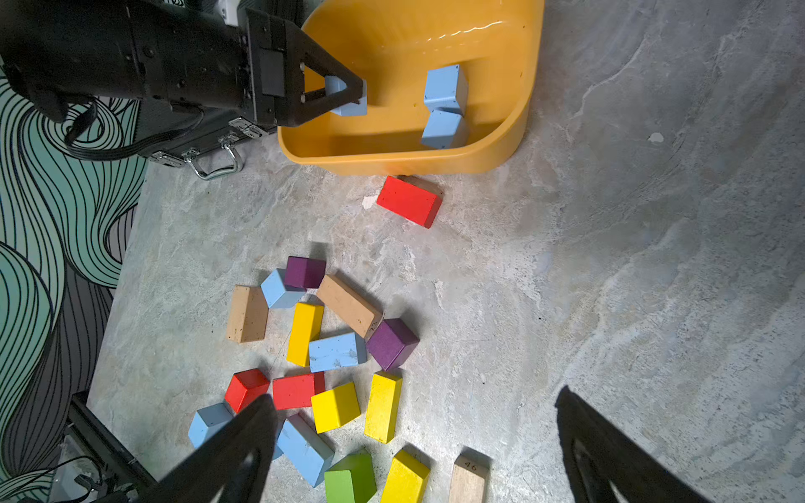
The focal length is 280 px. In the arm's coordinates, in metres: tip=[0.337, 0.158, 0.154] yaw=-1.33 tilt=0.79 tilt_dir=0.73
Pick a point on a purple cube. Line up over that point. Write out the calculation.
Purple cube: pixel (392, 343)
Spot straight below the gripper: (489, 354)
Error right in the picture ~ -0.074 m
Error up in the picture ~ 0.007 m
Picture right, in the arm's axes = (cos(yaw), sin(yaw)) = (cos(-1.33), sin(-1.33)) = (0.238, -0.971)
Picture up, in the arm's axes = (-sin(yaw), cos(yaw)) = (0.971, 0.238)
Move = error right * picture right + error up * picture up = -0.074 * (0.238, -0.971) + 0.007 * (0.971, 0.238) = (-0.011, 0.074) m
Goal = tip + move = (0.337, 0.158) + (-0.011, 0.074) = (0.326, 0.232) m
Distance to move = sqrt((-0.011)**2 + 0.074**2) = 0.075 m
Lined up before moving (within 0.02 m)? 0.075 >= 0.02, so no
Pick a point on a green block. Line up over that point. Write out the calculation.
Green block: pixel (350, 486)
Spot straight below the gripper: (489, 354)
Error right in the picture ~ -0.114 m
Error up in the picture ~ -0.102 m
Picture right, in the arm's axes = (cos(yaw), sin(yaw)) = (cos(-1.33), sin(-1.33)) = (0.238, -0.971)
Picture up, in the arm's axes = (-sin(yaw), cos(yaw)) = (0.971, 0.238)
Move = error right * picture right + error up * picture up = -0.114 * (0.238, -0.971) + (-0.102) * (0.971, 0.238) = (-0.126, 0.086) m
Goal = tip + move = (0.337, 0.158) + (-0.126, 0.086) = (0.211, 0.244) m
Distance to move = sqrt((-0.126)**2 + 0.086**2) = 0.153 m
Lined up before moving (within 0.02 m)? 0.153 >= 0.02, so no
